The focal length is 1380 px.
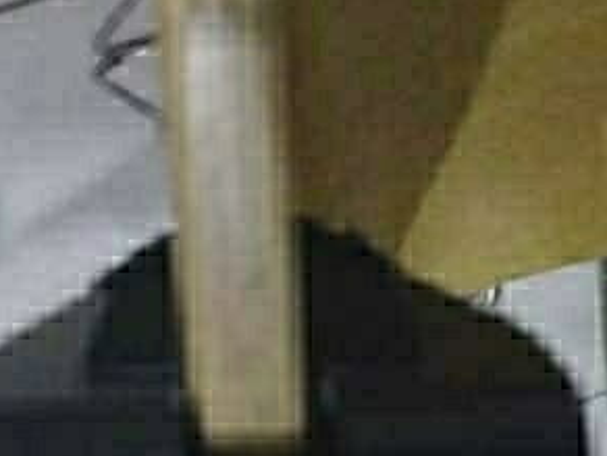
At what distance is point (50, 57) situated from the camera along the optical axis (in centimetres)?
93.2

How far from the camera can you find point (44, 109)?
94.7cm

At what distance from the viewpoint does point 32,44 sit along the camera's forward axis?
92.3 centimetres

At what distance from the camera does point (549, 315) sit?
1094 millimetres

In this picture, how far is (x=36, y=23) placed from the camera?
0.92 metres

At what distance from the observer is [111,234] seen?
1030 millimetres

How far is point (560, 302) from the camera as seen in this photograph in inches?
42.95

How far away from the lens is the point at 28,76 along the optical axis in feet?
3.06

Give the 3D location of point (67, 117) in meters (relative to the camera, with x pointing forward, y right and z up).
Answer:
(0.956, -0.163, 0.077)

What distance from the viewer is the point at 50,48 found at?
0.93m
